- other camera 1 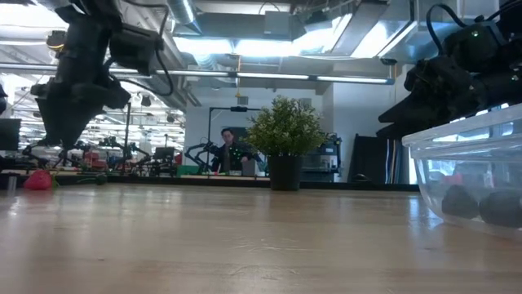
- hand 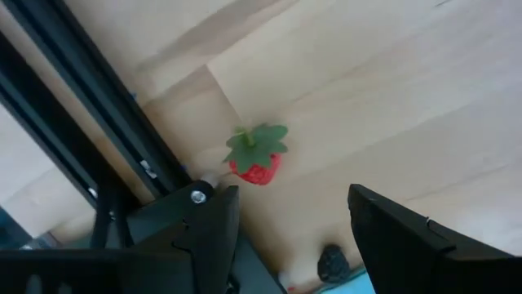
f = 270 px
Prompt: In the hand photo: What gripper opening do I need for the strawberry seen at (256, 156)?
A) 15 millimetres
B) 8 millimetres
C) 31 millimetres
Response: C) 31 millimetres

